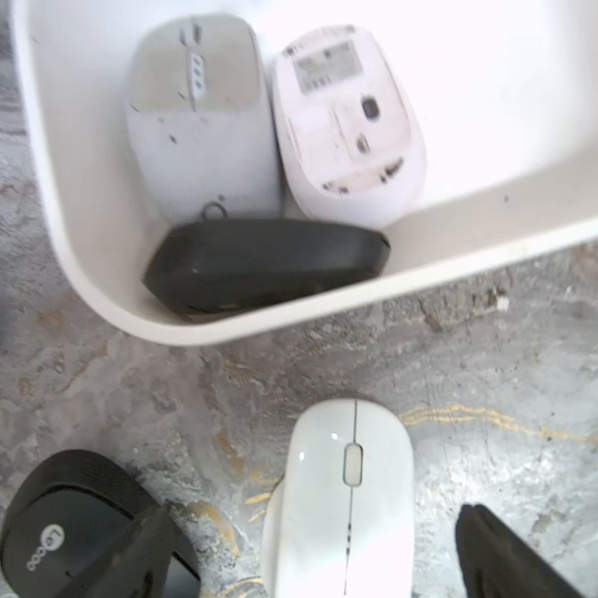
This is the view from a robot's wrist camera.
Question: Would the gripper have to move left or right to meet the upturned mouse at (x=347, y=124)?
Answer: right

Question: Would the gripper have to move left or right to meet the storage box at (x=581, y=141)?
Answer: right

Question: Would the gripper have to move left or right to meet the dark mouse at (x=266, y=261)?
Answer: left

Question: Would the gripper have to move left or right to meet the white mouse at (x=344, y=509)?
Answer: right

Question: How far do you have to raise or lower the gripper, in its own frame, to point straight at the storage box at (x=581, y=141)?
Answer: 8.4 cm up

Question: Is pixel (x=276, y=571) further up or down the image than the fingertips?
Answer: down

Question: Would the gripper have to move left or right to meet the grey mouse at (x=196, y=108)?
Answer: left

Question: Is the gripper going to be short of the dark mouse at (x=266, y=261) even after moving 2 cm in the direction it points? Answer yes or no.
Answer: yes

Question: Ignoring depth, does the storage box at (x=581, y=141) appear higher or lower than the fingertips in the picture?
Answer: higher

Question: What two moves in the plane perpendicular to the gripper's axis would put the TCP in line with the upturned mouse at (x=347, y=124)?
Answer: 1.4 cm to the right and 9.0 cm up

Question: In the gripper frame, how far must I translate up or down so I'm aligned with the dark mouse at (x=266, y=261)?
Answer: 5.1 cm up

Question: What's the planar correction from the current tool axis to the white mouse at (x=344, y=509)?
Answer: 1.3 cm to the right and 4.2 cm down

